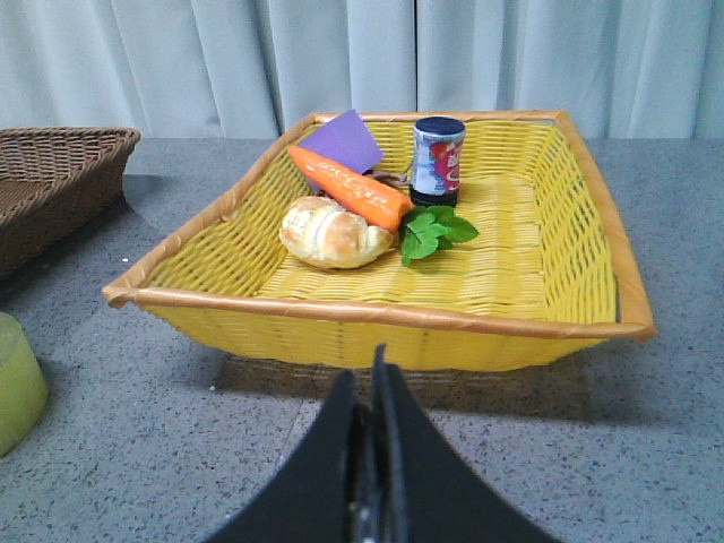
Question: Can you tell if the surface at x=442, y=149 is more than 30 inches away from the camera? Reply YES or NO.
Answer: NO

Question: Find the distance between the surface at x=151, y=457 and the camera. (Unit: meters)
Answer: around 0.315 meters

